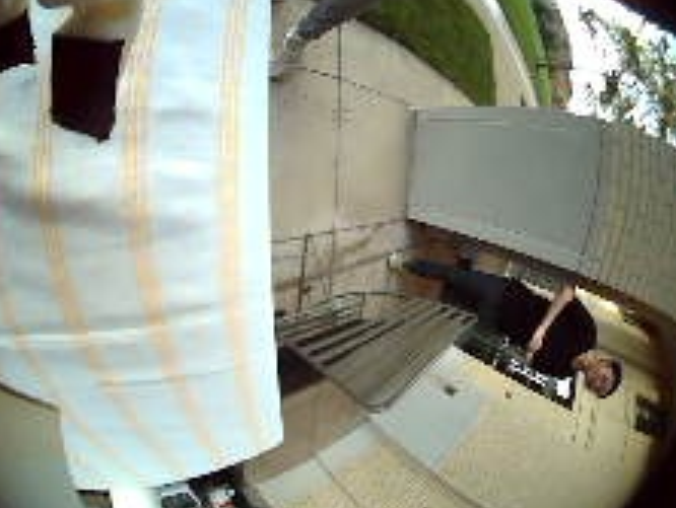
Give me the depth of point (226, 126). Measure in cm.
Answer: approximately 12.9 cm
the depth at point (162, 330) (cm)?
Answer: approximately 14.4 cm
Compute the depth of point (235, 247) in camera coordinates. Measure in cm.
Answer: approximately 16.5 cm
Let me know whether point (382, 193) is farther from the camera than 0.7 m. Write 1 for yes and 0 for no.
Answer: 1
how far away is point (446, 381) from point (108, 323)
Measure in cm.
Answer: approximately 411.3 cm
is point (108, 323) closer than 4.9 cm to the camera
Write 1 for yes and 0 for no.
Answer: 0
